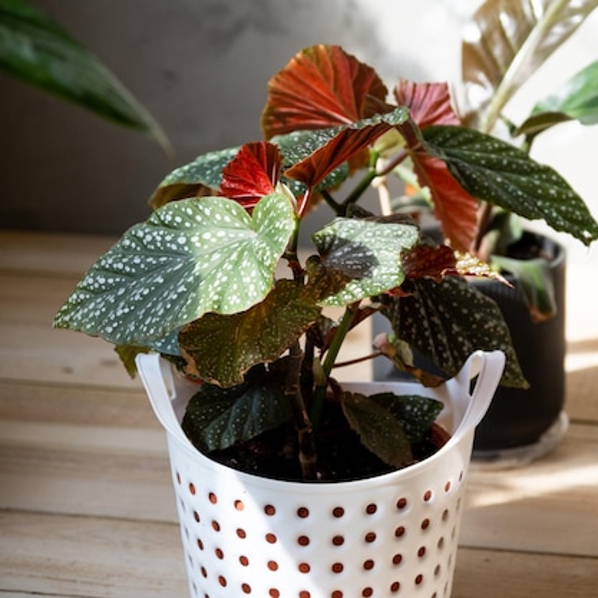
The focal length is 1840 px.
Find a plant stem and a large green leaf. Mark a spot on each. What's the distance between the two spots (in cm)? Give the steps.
Plant stem: pixel (330, 363), depth ~ 98.3 cm
Large green leaf: pixel (182, 268), depth ~ 88.9 cm
Gap across the image ~ 8.1 cm
Depth gap = 98.3 - 88.9 = 9.4 cm
Straight-line distance = sqrt(gap across the image**2 + depth gap**2) = sqrt(8.1**2 + 9.4**2) = 12.4 cm
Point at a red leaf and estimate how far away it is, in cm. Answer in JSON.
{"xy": [320, 92], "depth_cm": 103.0}
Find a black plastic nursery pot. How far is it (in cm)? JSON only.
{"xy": [538, 360], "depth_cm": 129.1}
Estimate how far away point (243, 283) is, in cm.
86.1
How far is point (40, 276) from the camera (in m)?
1.616
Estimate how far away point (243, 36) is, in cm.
165.8
